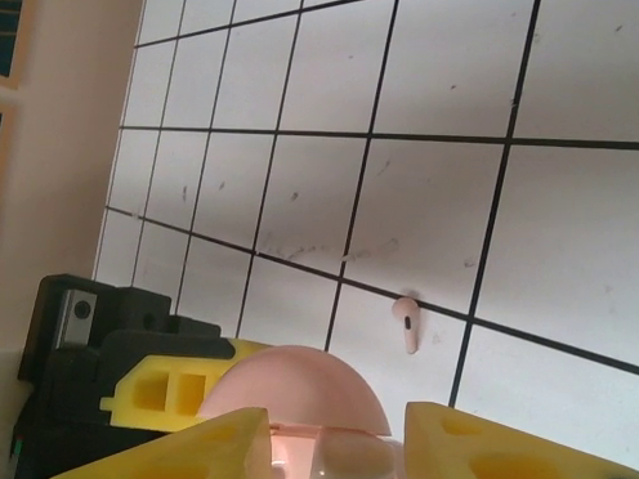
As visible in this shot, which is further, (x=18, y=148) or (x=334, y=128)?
(x=18, y=148)

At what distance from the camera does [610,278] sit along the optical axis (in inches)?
9.22

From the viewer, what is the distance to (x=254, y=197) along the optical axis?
0.427 m

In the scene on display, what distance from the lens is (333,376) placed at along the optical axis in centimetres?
11.2

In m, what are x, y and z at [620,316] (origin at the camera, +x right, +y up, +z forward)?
(0.138, -0.035, 0.229)

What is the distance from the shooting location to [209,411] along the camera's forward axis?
12.1 centimetres

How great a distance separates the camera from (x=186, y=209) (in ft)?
1.641

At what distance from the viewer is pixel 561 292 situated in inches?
9.79

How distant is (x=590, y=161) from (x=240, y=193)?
28.1cm

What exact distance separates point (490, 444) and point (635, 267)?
0.197 meters

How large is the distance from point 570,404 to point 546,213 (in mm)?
94

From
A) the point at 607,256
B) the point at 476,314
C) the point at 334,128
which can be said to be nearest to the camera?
the point at 607,256

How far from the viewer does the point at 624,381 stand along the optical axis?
225 mm

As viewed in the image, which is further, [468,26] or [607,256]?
[468,26]

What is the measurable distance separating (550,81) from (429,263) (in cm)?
11.8

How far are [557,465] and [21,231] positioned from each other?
69.8 cm

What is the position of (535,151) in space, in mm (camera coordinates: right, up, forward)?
(113, 46, 265)

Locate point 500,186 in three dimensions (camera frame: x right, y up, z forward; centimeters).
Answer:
(9.9, 2.9, 27.7)

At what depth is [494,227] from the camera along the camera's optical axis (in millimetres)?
277

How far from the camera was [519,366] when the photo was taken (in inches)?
10.17

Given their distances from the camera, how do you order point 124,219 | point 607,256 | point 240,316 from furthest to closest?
point 124,219, point 240,316, point 607,256

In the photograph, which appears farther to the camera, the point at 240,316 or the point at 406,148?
the point at 240,316

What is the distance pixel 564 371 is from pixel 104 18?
2.202 ft
